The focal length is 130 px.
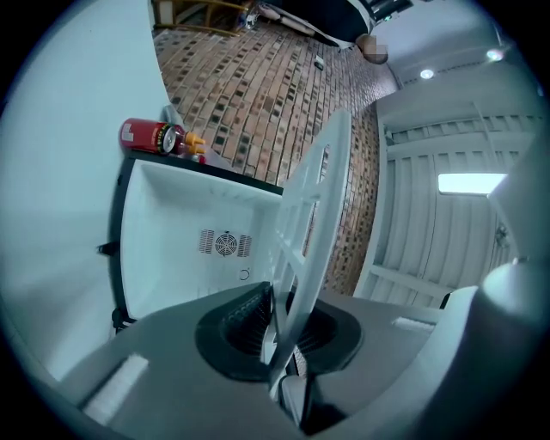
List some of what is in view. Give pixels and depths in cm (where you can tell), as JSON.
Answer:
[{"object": "shelf", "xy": [311, 216]}, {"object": "fridge", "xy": [198, 233], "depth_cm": 42.2}]

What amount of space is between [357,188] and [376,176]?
0.472 m

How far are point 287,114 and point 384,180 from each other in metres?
1.401

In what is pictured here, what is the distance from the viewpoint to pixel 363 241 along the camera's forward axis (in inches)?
44.48

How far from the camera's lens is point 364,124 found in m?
1.035

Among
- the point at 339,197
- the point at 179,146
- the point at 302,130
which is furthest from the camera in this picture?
the point at 302,130

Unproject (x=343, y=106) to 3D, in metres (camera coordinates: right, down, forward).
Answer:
(0.635, -1.042, 0.880)

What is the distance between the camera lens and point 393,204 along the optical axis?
1.349 m

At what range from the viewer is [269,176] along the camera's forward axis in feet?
2.186

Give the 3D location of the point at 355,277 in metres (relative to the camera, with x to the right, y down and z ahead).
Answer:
(0.839, 0.608, 1.146)

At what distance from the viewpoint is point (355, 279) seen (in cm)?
115.5

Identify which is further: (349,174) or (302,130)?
(349,174)

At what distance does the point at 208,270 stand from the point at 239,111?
78.0 centimetres

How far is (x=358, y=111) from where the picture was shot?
988 millimetres

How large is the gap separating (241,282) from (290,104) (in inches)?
41.18

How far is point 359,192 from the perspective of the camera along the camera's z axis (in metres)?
1.021

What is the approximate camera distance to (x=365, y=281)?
1.291m

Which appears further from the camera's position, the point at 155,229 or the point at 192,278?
the point at 192,278
